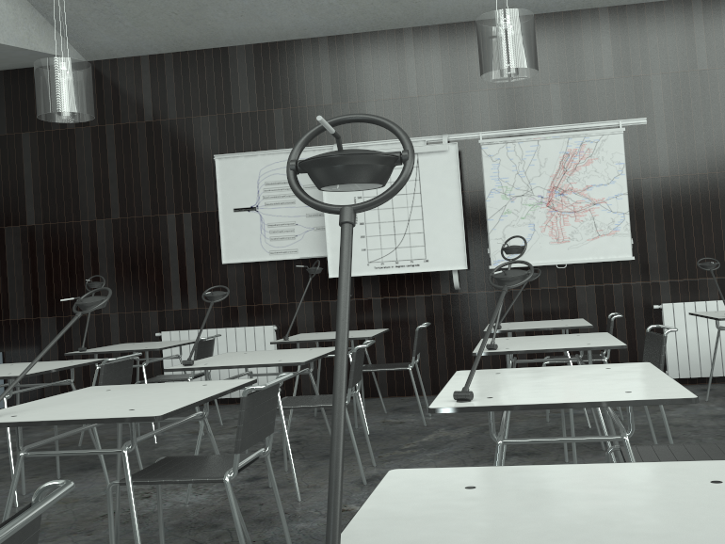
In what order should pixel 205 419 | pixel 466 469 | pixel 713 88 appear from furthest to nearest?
1. pixel 713 88
2. pixel 205 419
3. pixel 466 469

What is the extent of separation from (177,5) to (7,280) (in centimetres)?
307

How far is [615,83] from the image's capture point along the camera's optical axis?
7.01 m

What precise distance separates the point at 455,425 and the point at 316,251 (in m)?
2.36

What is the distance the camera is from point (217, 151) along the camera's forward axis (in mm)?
7659

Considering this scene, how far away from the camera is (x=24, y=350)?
26.2 ft

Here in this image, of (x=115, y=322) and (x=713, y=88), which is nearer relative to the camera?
(x=713, y=88)

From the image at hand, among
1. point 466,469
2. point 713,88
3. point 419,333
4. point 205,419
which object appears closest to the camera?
point 466,469

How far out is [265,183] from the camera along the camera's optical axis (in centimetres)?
752

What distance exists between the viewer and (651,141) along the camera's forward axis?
22.8ft

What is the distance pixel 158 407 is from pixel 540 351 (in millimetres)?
1835

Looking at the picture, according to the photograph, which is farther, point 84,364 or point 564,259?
point 564,259

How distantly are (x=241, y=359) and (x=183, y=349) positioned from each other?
339 centimetres

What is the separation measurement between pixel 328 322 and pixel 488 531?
6.33 meters

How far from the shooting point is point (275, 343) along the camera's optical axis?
5.68 m

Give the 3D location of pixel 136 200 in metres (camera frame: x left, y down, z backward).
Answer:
(2.08, -0.66, -7.79)

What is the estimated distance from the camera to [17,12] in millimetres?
6899

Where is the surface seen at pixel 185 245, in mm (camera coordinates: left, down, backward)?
(1604, -245, -7690)

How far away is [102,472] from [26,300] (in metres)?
3.54

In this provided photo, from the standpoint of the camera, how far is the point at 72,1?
23.2 ft

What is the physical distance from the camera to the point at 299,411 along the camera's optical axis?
6.87 metres

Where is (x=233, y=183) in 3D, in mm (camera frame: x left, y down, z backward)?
(1155, -802, -7578)

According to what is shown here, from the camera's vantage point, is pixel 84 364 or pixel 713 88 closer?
pixel 84 364
